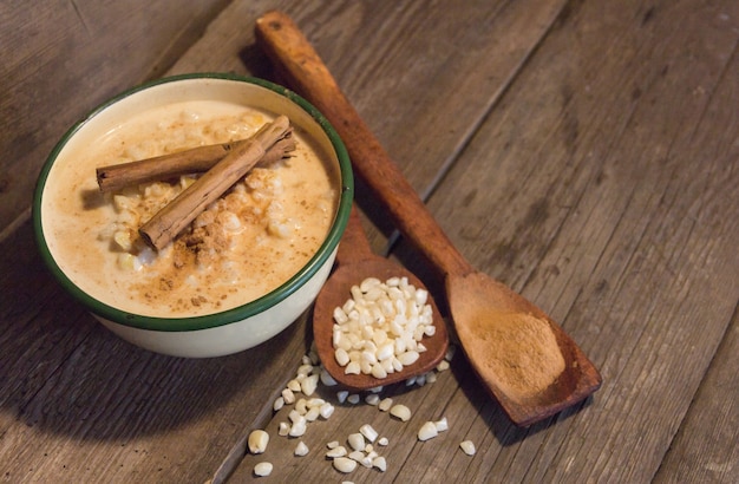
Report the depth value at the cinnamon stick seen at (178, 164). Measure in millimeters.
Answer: 510
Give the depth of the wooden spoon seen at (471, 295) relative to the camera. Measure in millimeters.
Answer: 544
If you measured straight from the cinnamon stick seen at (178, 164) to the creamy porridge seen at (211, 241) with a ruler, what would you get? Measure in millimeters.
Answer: 42
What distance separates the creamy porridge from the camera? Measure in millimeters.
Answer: 493
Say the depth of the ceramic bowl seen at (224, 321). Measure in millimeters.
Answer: 470
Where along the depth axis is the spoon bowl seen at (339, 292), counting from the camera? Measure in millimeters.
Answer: 544
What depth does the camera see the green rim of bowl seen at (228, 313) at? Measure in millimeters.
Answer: 469
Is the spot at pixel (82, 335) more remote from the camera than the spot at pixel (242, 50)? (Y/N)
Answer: N.
